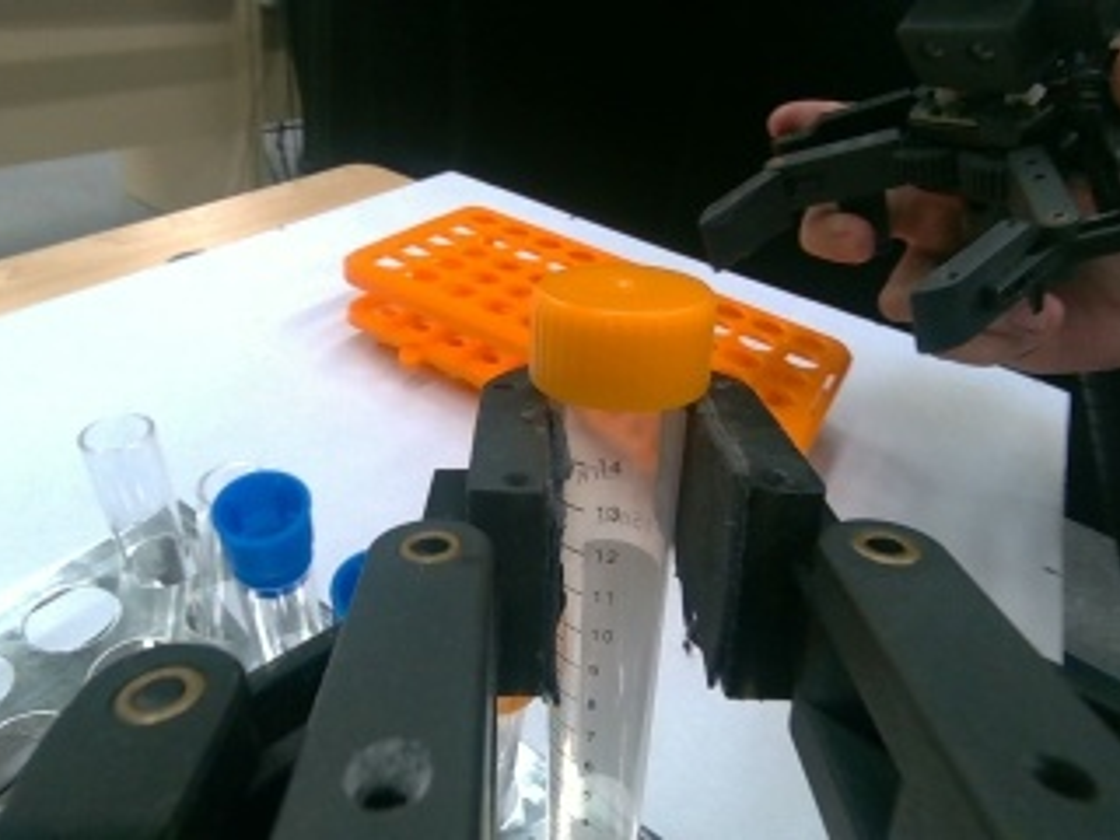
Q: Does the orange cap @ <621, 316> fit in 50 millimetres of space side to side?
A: Yes.
